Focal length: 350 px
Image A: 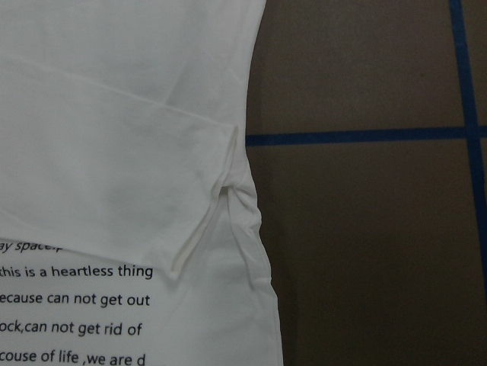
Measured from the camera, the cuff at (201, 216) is 28.0 cm away.
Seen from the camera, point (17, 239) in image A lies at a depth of 29.7 cm.
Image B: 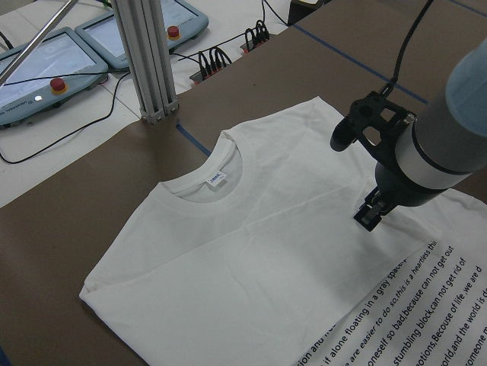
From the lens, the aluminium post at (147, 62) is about 55.4 cm away.
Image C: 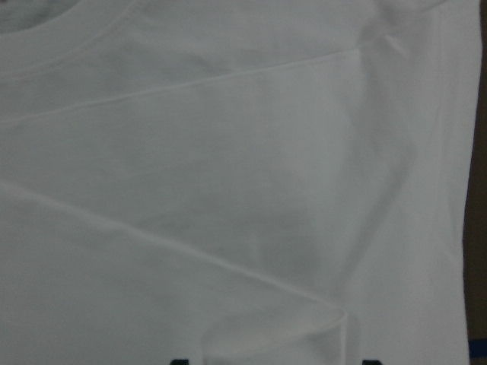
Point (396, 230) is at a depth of 19.2 cm.
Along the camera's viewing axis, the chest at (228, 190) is 18.3 cm out.
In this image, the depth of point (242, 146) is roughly 18.7 cm.
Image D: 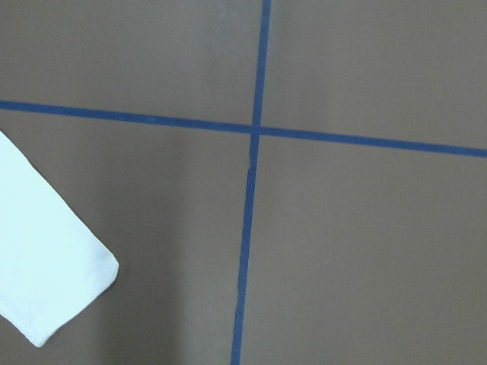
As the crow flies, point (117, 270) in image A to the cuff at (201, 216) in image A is 8.1 cm.
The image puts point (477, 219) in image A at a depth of 26.5 cm.
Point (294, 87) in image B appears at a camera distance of 71.7 cm.
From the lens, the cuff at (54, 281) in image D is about 38.9 cm away.
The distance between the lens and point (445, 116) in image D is 42.3 cm.
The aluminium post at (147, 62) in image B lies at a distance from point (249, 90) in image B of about 22.3 cm.
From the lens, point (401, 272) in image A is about 26.2 cm away.
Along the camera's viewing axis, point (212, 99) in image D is 40.9 cm out.
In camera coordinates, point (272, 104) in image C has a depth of 19.1 cm.
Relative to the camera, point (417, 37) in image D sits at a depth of 42.5 cm.
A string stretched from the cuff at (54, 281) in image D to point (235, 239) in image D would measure 20.6 cm.
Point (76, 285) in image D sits 38.9 cm from the camera.
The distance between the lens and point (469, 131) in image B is 28.6 cm.
